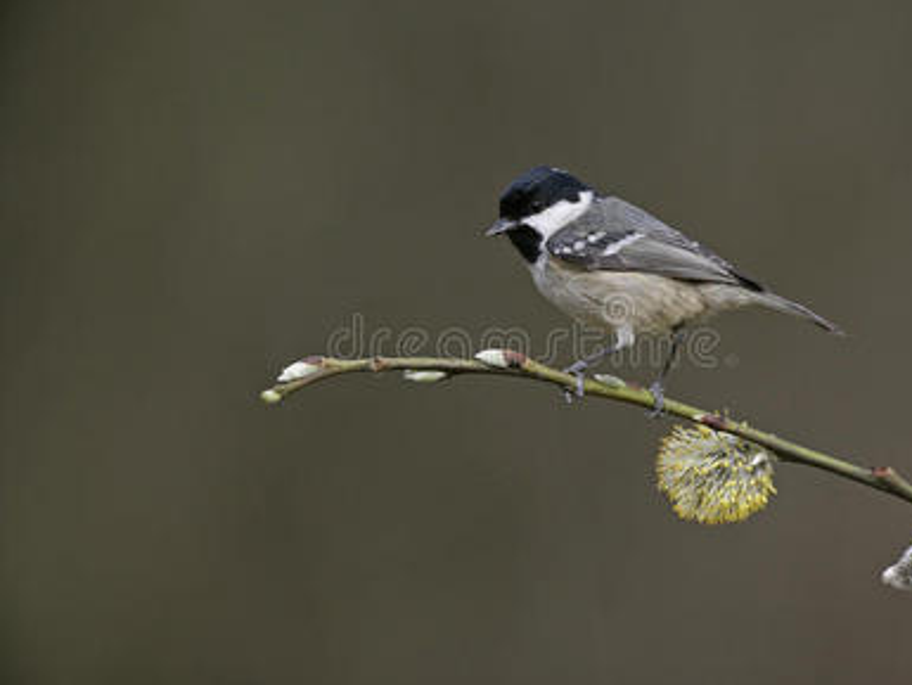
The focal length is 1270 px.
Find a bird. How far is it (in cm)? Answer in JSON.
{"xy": [624, 266], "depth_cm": 36.4}
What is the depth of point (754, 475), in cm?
26.0
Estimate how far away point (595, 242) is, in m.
0.366
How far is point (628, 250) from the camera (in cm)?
36.9
